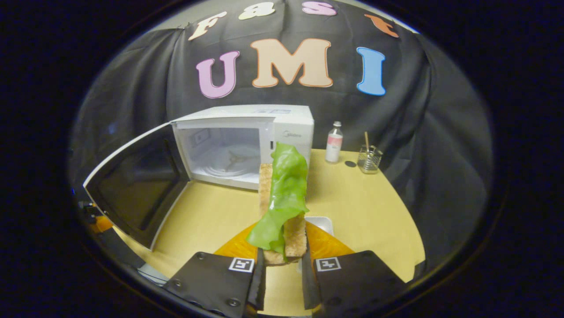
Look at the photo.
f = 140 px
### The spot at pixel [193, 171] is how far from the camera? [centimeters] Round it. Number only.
44

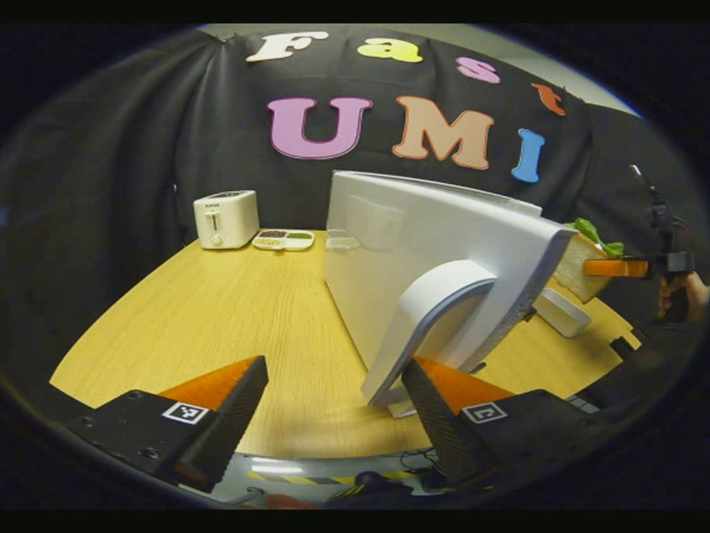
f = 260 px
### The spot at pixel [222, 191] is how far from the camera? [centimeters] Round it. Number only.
69

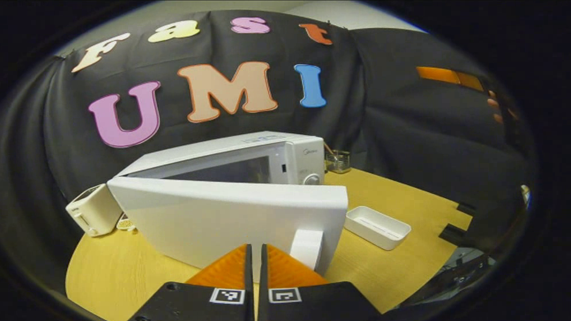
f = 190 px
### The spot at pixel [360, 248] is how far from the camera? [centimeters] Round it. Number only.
31

